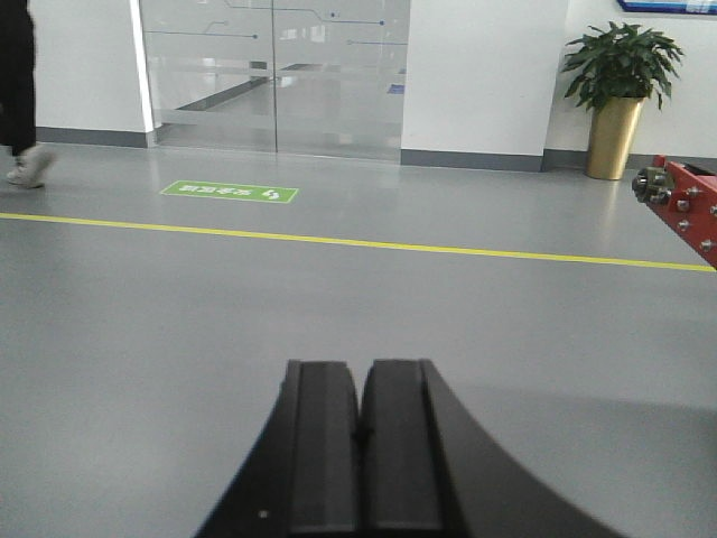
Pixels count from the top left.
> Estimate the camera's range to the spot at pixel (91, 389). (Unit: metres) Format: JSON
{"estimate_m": 1.51}
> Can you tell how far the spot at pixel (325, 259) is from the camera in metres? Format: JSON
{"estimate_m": 2.33}
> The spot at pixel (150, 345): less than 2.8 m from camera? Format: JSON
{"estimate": true}
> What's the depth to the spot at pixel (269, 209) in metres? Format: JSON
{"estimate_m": 2.88}
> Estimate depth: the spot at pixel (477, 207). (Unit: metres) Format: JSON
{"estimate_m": 2.99}
